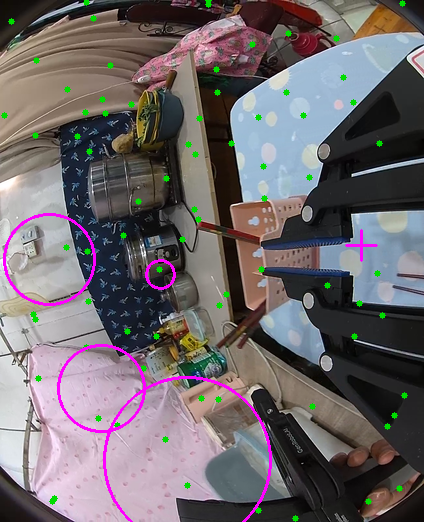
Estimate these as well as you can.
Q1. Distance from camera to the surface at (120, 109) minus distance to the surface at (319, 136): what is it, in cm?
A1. Roughly 47.0 centimeters

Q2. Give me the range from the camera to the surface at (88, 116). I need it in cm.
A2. Roughly 68.3 centimeters

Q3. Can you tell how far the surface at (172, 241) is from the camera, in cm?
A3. Roughly 88.5 centimeters

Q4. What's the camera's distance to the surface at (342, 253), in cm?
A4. Roughly 31.1 centimeters

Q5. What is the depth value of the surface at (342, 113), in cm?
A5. Roughly 21.4 centimeters

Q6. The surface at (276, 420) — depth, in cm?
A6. Roughly 10.6 centimeters

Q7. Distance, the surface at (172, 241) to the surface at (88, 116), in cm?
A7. Roughly 83.8 centimeters

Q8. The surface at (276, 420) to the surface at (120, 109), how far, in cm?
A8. Roughly 123.4 centimeters

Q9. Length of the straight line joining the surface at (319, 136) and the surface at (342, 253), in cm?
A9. Roughly 21.4 centimeters

